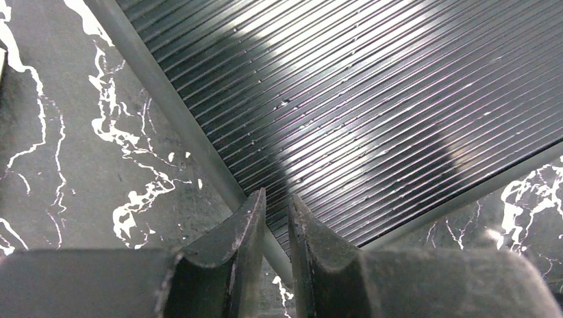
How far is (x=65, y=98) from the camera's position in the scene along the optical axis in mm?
193

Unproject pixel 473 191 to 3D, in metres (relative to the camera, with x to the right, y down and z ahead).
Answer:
(0.112, 0.019, 0.171)

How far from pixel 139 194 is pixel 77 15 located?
0.12 m

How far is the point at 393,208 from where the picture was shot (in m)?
0.17

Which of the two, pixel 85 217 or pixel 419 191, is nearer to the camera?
pixel 419 191

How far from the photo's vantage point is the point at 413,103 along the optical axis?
0.15 metres

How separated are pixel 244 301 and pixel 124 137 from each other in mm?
168

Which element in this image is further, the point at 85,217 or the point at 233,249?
the point at 85,217

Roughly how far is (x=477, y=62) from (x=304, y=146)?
9.7cm

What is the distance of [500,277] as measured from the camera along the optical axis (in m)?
0.03

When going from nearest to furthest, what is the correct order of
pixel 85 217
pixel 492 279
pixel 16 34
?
pixel 492 279, pixel 16 34, pixel 85 217

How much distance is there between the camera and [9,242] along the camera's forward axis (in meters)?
0.22

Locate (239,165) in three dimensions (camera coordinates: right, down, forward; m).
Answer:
(-0.022, 0.004, 0.153)

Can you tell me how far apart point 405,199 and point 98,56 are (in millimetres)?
208

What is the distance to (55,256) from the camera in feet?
0.11

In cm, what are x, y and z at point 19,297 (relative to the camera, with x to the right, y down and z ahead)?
(-2.7, 1.4, 3.0)

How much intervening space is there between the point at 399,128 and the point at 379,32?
0.05 m

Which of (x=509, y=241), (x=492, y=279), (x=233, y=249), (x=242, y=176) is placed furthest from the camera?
(x=509, y=241)

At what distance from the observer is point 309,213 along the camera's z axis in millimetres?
110

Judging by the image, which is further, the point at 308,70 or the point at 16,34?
the point at 16,34

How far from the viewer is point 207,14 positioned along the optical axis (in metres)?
0.13

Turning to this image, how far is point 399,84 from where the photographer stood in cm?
14.9

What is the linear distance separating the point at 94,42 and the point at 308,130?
14.8cm
